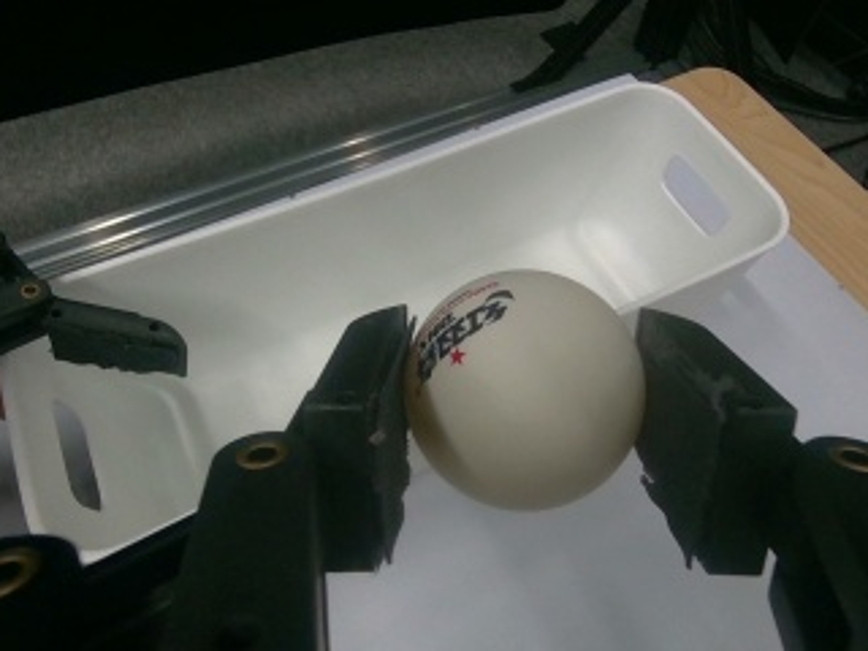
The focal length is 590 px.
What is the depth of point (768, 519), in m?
0.07
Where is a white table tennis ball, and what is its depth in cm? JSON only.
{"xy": [546, 389], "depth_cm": 8.1}
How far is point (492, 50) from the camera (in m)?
1.43
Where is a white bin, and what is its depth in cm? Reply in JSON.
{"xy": [598, 191], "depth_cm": 31.5}
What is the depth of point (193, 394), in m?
0.28
